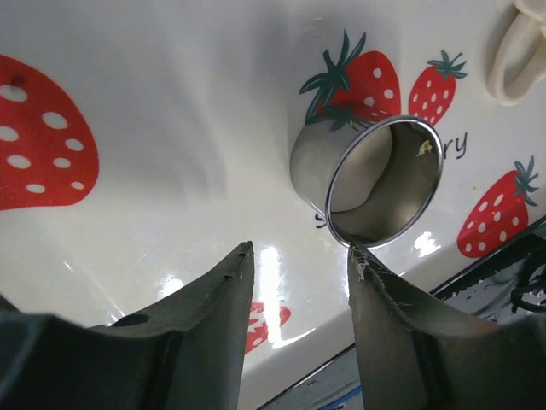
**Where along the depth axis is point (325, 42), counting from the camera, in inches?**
5.7 in, roughly.

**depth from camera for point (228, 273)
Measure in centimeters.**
I'd estimate 11.0 cm.

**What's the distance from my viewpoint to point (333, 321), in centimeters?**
Its depth is about 23.6 cm.

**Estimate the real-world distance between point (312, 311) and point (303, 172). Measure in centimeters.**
I'd say 10.2 cm.

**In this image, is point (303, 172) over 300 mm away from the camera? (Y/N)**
N.

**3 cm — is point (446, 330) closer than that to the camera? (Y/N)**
N.

